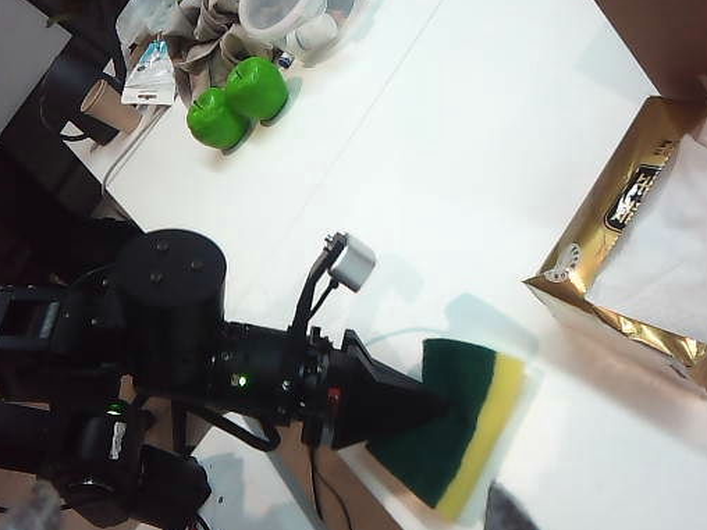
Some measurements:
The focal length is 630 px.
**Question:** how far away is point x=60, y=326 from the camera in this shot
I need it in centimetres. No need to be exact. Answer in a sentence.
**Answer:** Measured from the camera, point x=60, y=326 is 38 centimetres away.

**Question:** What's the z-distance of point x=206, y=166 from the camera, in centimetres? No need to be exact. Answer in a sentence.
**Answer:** Seen from the camera, point x=206, y=166 lies at a depth of 93 centimetres.

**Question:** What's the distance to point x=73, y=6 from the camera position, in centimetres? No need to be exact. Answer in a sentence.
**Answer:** Point x=73, y=6 sits 150 centimetres from the camera.

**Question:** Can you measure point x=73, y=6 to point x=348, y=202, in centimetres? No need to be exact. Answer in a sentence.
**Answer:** In the real scene, point x=73, y=6 and point x=348, y=202 are separated by 123 centimetres, point to point.

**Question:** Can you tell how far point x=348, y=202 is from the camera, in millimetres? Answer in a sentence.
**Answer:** The range from the camera to point x=348, y=202 is 630 millimetres.

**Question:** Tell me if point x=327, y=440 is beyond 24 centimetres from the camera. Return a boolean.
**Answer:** true

